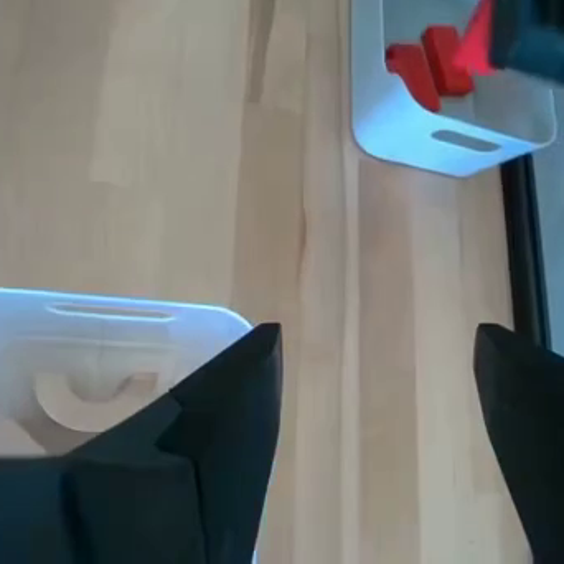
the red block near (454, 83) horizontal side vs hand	Right
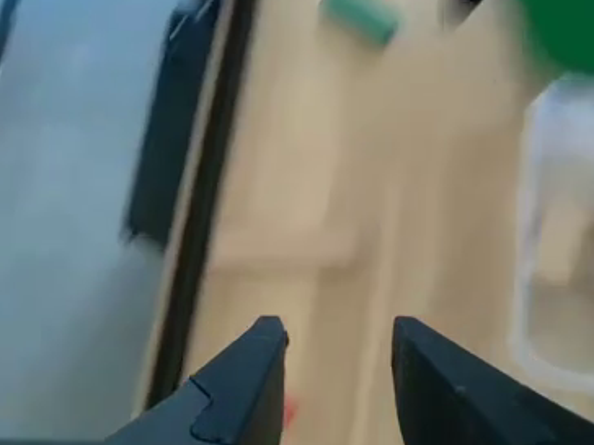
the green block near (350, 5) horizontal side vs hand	Right
